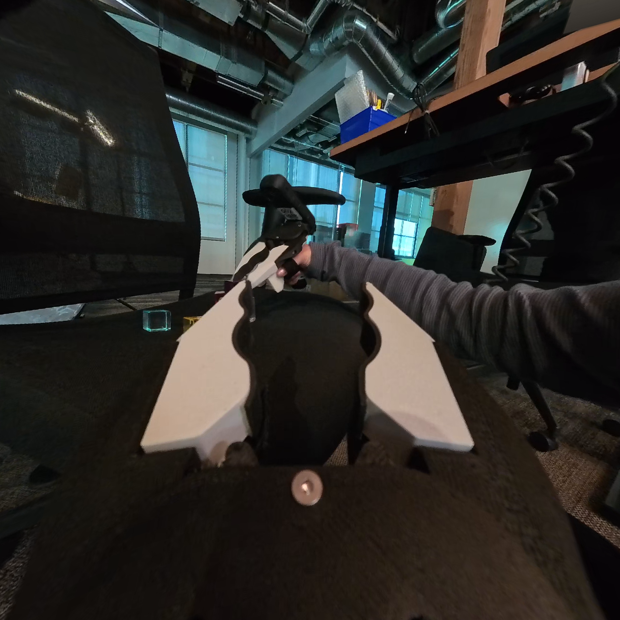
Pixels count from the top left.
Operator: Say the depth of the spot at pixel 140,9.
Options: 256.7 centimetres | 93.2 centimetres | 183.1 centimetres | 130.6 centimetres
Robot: 256.7 centimetres
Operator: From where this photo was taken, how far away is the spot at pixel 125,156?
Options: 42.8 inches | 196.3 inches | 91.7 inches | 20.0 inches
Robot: 20.0 inches
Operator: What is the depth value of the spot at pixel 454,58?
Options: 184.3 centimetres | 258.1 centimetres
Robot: 258.1 centimetres
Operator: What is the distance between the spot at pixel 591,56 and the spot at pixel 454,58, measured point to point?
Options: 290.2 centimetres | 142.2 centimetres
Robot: 290.2 centimetres
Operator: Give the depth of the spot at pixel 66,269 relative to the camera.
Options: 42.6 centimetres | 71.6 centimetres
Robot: 42.6 centimetres
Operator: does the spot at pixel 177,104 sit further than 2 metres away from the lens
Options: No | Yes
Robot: Yes
